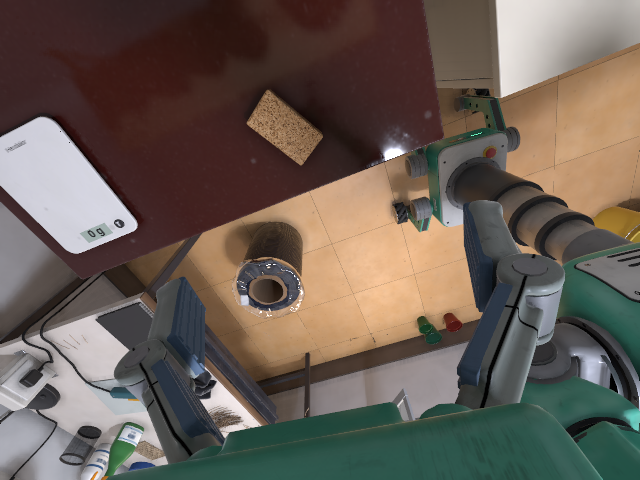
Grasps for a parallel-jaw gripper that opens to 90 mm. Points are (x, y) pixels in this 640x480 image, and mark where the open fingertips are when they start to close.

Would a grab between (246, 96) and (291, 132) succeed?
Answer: No

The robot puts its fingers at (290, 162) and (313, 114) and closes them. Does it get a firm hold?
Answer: Yes

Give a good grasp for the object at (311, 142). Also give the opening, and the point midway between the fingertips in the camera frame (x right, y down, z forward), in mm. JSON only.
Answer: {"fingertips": [[272, 148], [301, 105]], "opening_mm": 85, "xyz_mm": [-56, -189, 455]}

